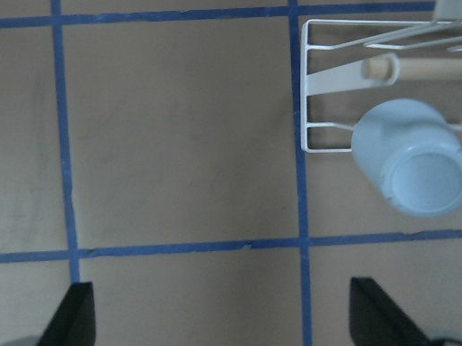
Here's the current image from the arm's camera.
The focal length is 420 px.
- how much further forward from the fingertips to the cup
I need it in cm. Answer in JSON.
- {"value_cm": 12.2}
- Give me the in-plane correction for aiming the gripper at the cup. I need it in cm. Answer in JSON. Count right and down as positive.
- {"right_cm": 13.2, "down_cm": -3.8}
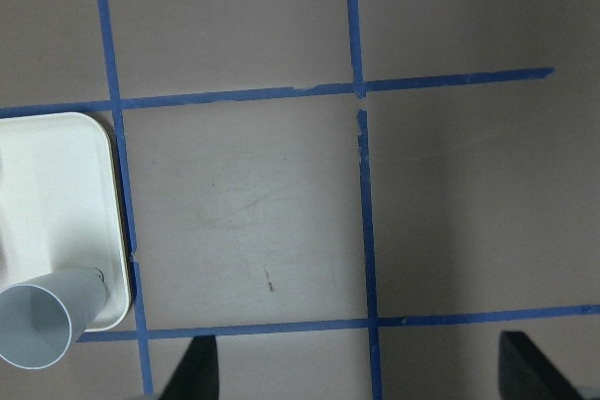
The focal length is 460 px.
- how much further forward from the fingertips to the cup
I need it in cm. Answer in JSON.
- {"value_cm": 27.5}
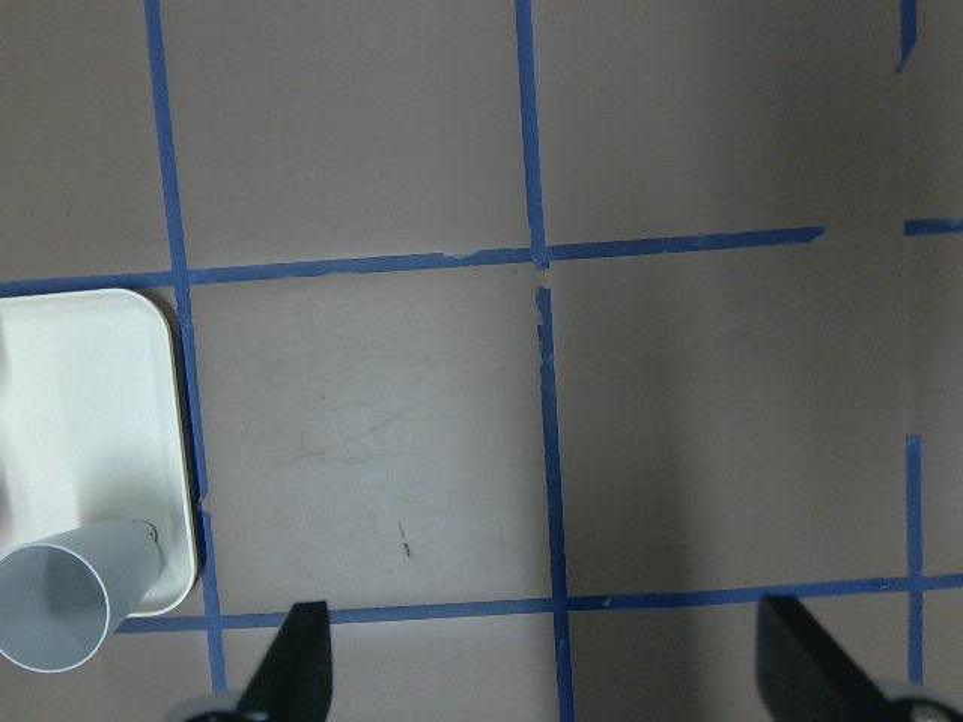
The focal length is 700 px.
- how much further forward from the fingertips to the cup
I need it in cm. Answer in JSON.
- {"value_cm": 28.0}
